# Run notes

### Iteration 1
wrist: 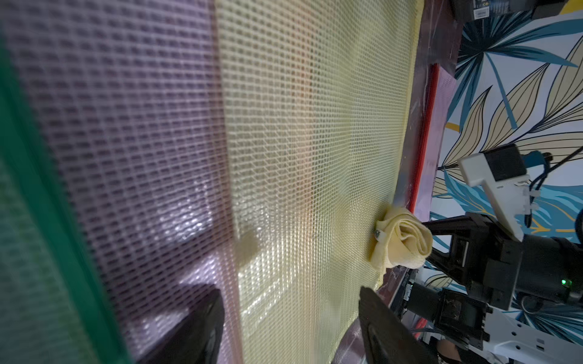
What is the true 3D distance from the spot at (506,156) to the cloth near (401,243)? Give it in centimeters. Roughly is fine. It comes to 13 cm.
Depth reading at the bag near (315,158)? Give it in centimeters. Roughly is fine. The camera is 13 cm from the bag near (315,158).

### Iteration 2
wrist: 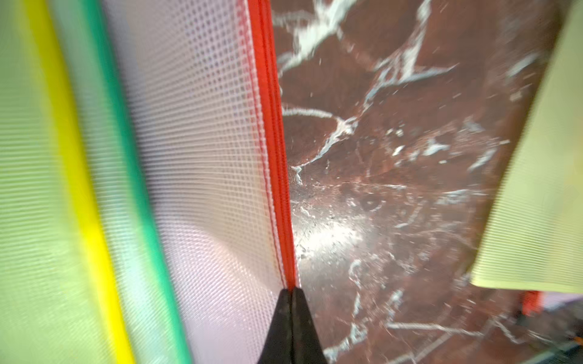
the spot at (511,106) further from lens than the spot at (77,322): yes

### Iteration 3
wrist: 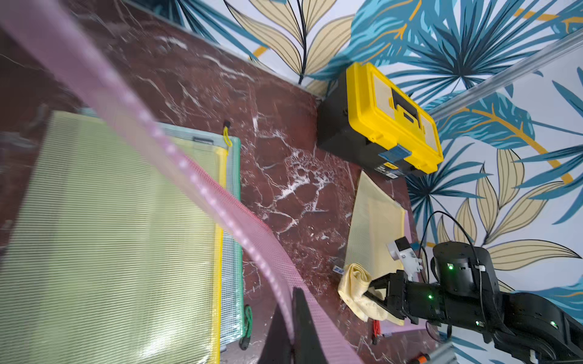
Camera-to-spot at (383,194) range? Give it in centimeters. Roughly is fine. About 69 cm.
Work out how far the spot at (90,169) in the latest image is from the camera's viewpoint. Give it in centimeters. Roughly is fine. It's about 29 cm away.
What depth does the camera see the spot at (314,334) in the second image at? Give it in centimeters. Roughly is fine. 7 cm from the camera.
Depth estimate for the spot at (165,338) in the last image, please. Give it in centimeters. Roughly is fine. 28 cm or so.
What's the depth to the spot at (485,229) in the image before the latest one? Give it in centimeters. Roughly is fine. 22 cm.
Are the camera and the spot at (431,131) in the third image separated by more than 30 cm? yes
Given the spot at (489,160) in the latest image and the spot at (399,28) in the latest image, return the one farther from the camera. The farther one is the spot at (489,160) in the latest image.
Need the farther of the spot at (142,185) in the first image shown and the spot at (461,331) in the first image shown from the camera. the spot at (461,331) in the first image shown
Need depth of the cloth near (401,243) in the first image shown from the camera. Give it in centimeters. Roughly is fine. The cloth near (401,243) in the first image shown sits about 23 cm away.
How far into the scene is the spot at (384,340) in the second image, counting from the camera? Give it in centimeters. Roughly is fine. It's about 22 cm away.
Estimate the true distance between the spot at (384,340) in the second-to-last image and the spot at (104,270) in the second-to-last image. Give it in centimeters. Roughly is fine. It comes to 26 cm.
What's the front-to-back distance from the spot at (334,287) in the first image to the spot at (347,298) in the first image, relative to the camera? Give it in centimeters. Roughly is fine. The gap is 3 cm.
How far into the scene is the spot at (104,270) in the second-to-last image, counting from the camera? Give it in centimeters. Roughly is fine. 13 cm from the camera.
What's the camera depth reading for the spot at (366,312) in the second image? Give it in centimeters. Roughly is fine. Roughly 20 cm from the viewpoint.
